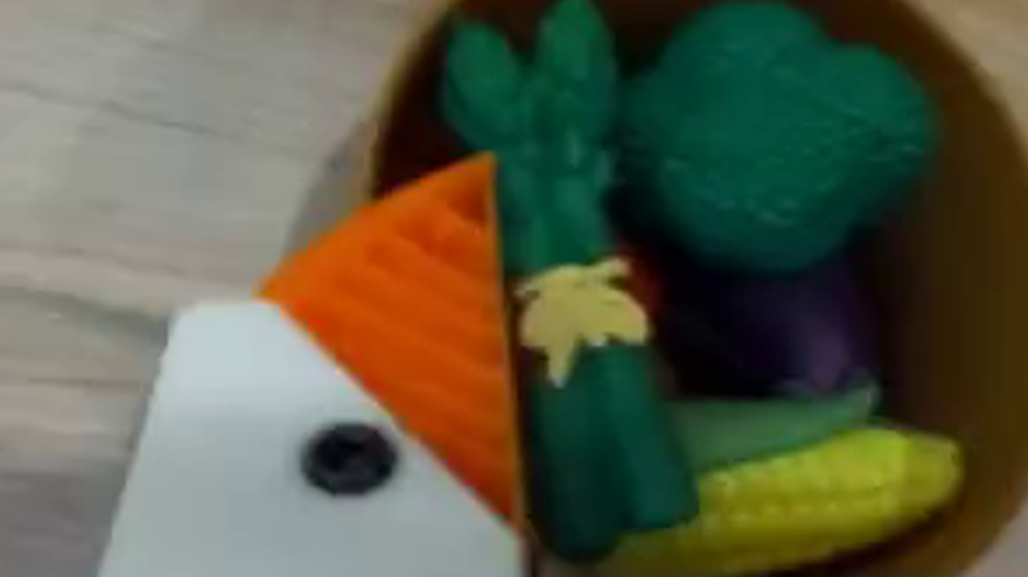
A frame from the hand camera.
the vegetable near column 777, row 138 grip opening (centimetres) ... 5.1
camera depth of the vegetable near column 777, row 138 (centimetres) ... 23.4
